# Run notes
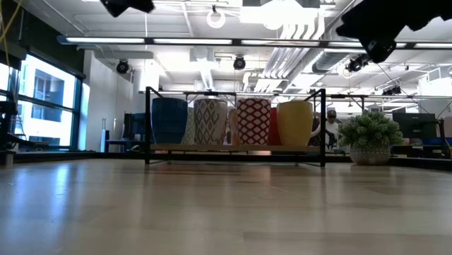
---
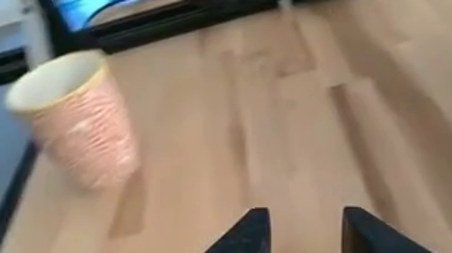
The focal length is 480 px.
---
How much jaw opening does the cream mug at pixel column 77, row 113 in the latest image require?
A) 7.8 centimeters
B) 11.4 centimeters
A
